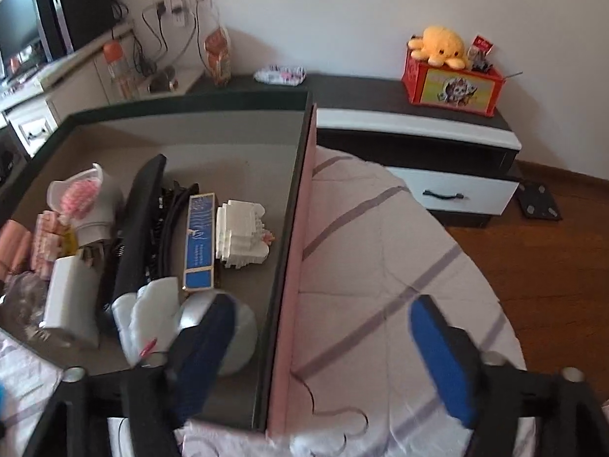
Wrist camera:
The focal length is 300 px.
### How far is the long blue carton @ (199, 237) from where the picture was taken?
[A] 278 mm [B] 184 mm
B

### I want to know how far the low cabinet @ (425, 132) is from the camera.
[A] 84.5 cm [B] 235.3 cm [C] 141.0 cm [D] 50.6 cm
A

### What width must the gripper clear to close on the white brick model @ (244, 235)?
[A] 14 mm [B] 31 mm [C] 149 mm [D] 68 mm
B

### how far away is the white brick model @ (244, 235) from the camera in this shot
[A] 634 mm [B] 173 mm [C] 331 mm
B

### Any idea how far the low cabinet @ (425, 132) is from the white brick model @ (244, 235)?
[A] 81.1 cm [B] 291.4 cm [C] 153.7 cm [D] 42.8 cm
A

